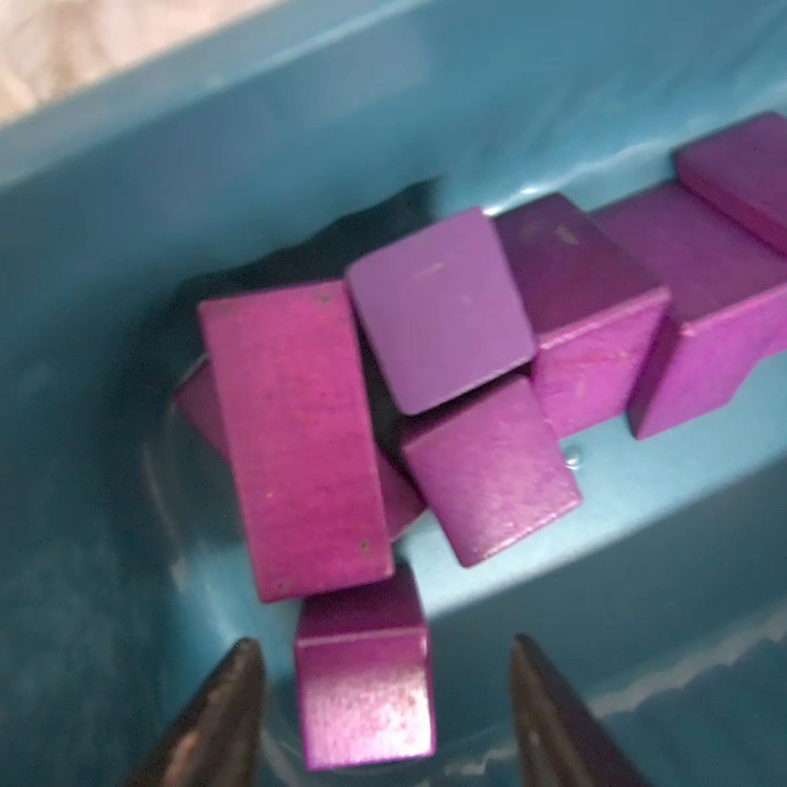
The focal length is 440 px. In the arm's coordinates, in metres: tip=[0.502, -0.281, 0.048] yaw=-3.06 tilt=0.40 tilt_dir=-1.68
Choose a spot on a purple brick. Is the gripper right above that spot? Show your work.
Purple brick: at (437, 302)
Where the gripper would land: (390, 656)
Error right in the picture ~ 0.009 m
Error up in the picture ~ 0.069 m
Picture right, in the arm's axes = (cos(yaw), sin(yaw)) = (cos(-3.06), sin(-3.06)) = (-0.997, -0.082)
Picture up, in the arm's axes = (-sin(yaw), cos(yaw)) = (0.082, -0.997)
Move = error right * picture right + error up * picture up = 0.009 * (-0.997, -0.082) + 0.069 * (0.082, -0.997) = (-0.003, -0.070) m
Target = tip + move = (0.502, -0.281) + (-0.003, -0.070) = (0.499, -0.351) m
Distance to move = sqrt((-0.003)**2 + (-0.070)**2) = 0.070 m
Lined up (within 0.02 m)? 0.070 >= 0.02, so no
